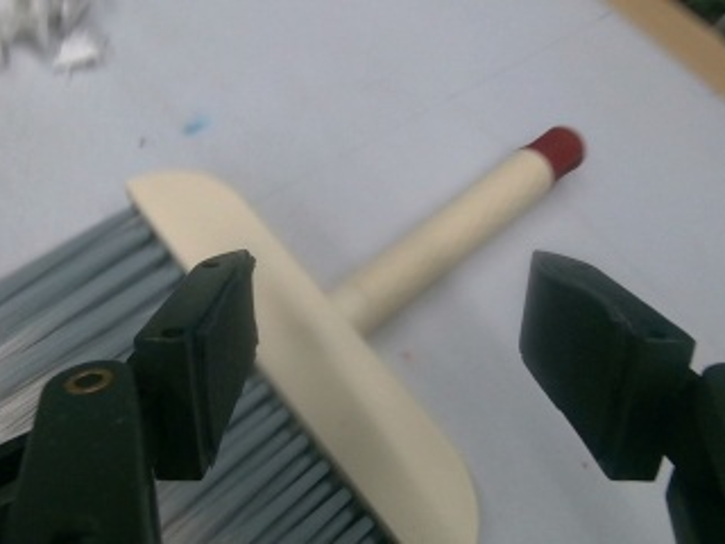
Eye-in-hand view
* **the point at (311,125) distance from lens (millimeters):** 213
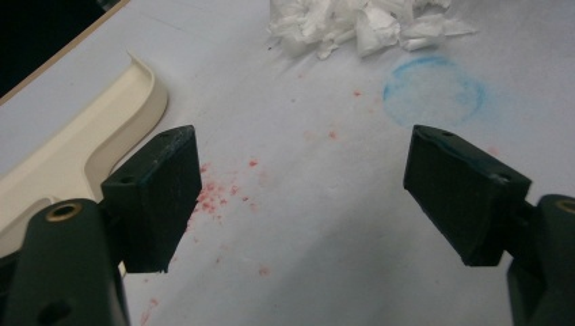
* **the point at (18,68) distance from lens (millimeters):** 1406
